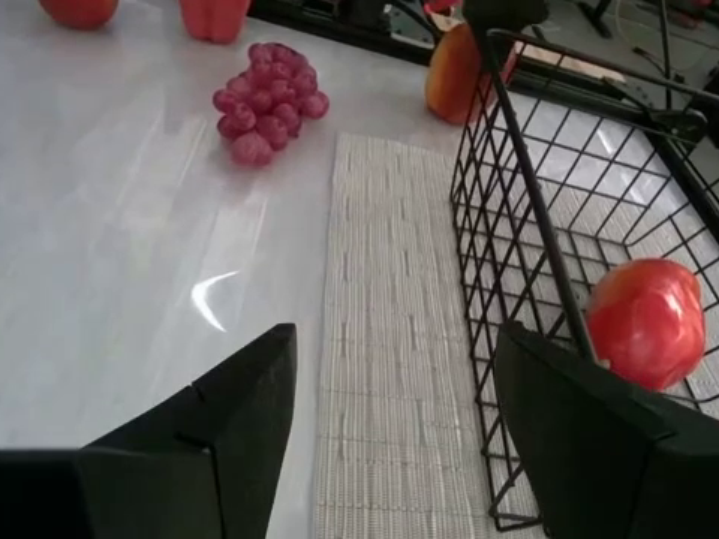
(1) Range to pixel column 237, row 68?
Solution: 438 mm
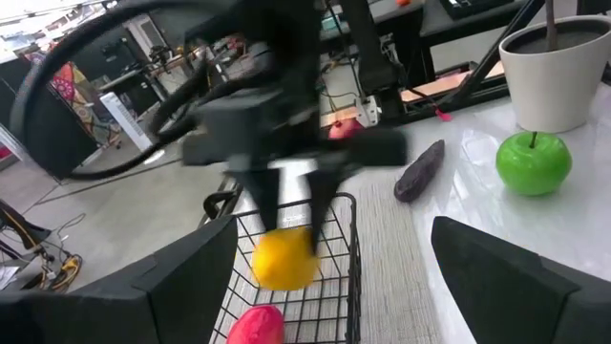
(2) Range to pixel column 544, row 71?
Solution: 420 mm
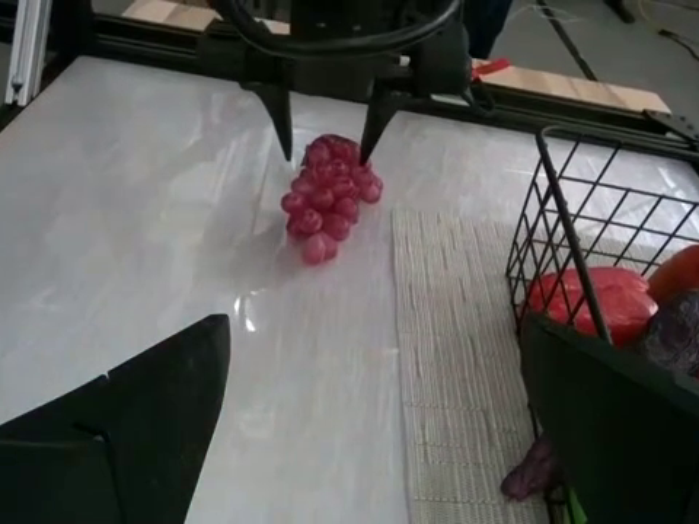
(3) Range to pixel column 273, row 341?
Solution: 312 mm
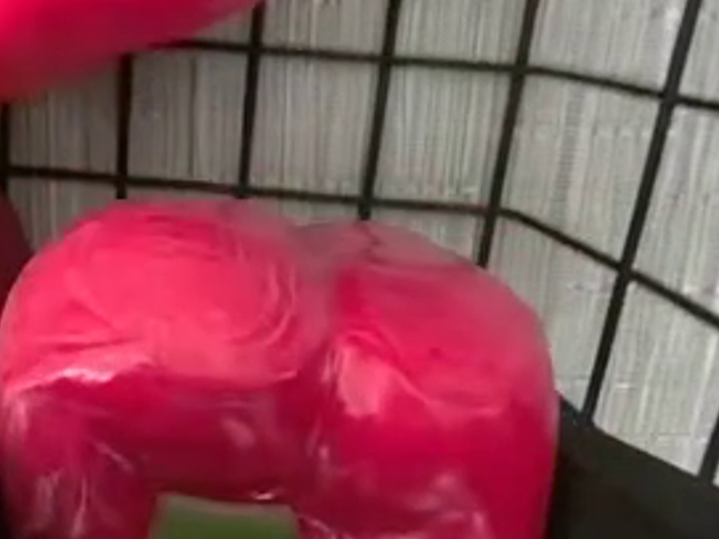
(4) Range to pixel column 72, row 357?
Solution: 74 mm
